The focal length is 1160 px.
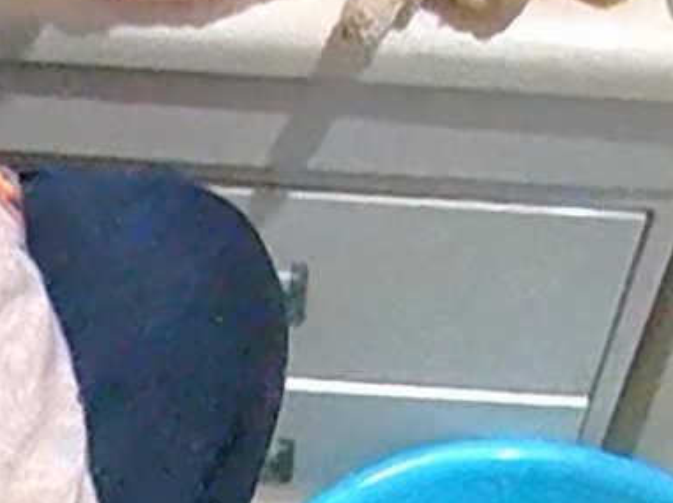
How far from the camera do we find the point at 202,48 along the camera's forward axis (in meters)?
0.539

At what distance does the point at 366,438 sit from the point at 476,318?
0.112m

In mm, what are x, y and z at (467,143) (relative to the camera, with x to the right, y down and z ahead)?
(66, -54, 583)

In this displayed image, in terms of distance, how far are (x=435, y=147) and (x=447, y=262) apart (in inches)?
3.75

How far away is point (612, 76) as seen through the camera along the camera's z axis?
558 mm

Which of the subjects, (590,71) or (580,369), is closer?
(590,71)

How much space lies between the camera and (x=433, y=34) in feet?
1.774

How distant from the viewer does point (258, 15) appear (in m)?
0.526

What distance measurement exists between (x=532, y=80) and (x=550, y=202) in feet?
0.274

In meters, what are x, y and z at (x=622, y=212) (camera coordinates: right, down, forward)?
(0.151, -0.021, 0.616)

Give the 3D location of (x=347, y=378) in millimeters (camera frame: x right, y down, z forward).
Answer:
(6, 78, 714)

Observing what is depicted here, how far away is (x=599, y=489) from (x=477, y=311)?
14.5 cm

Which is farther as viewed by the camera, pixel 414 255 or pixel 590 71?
pixel 414 255

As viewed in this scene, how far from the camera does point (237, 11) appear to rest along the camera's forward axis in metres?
0.526

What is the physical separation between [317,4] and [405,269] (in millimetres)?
190

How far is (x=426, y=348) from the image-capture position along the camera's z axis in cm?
70.4

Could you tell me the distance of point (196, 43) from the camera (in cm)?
53.8

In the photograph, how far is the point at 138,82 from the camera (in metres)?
0.555

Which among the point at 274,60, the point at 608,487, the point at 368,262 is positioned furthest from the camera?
the point at 608,487

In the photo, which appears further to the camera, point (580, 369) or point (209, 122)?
point (580, 369)

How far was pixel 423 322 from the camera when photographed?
691 millimetres

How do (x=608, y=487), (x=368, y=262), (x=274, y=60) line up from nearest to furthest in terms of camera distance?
(x=274, y=60)
(x=368, y=262)
(x=608, y=487)

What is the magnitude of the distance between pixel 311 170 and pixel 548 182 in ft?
0.404
